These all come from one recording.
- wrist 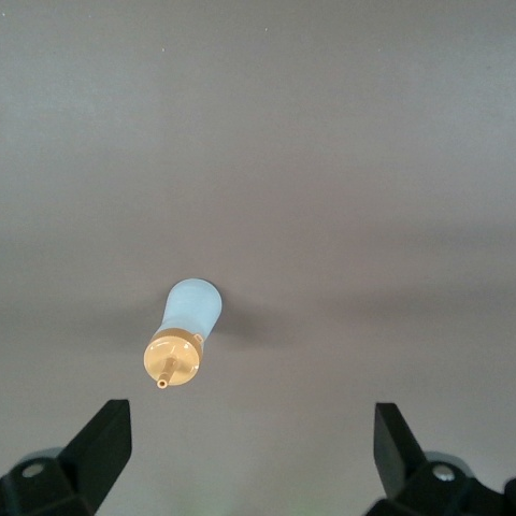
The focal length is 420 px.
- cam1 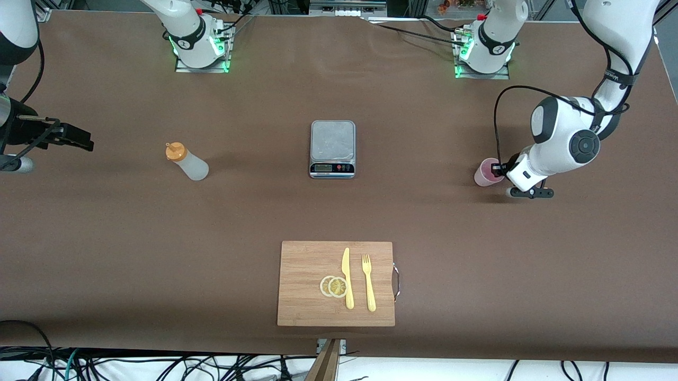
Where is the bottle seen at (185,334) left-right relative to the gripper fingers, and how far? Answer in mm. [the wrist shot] left by 81
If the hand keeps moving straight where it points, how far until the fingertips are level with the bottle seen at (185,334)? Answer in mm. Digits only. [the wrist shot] 232
